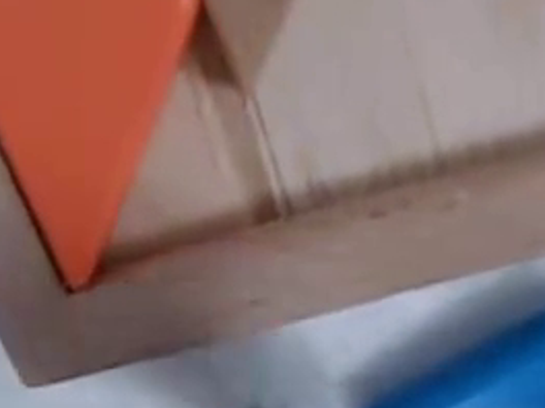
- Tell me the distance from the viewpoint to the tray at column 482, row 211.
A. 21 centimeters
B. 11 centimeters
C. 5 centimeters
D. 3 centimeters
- B
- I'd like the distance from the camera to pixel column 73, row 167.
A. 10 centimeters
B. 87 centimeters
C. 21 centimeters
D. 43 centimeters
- A
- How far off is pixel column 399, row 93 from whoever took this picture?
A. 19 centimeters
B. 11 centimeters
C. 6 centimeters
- B
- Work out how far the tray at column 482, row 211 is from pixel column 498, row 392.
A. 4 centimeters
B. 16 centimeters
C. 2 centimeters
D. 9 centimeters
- C
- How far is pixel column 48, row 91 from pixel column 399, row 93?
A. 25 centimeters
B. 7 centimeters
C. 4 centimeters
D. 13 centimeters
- C
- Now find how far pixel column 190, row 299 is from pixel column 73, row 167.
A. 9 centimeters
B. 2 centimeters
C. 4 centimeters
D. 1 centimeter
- B
